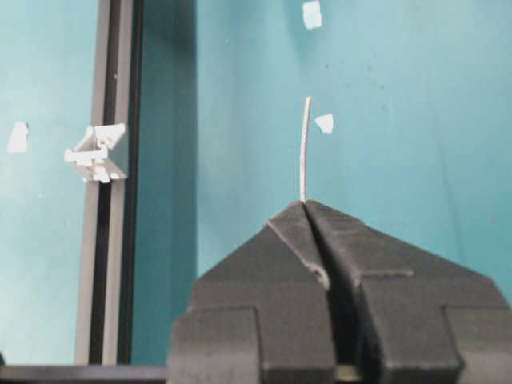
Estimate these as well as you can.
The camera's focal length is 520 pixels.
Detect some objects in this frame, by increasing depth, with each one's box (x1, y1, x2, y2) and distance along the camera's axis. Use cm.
1. white plastic bracket: [64, 123, 126, 183]; 22.4 cm
2. white paper scrap: [314, 114, 334, 134]; 28.9 cm
3. white paper scrap: [7, 122, 29, 154]; 30.3 cm

